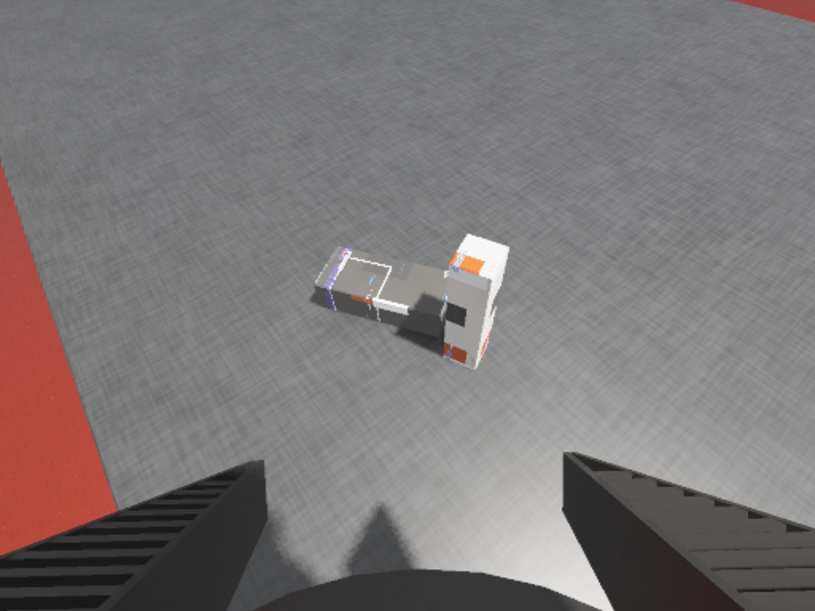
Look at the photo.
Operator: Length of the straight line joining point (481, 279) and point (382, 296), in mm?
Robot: About 99 mm.
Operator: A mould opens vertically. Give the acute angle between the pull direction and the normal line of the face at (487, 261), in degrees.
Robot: About 1°.
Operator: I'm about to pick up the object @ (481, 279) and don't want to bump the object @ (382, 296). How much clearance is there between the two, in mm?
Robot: About 9 mm.
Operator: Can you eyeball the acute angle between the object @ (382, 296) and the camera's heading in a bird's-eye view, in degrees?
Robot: About 68°.
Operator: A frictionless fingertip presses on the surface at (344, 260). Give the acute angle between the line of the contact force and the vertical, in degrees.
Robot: About 0°.
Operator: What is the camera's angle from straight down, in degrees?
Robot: About 37°.
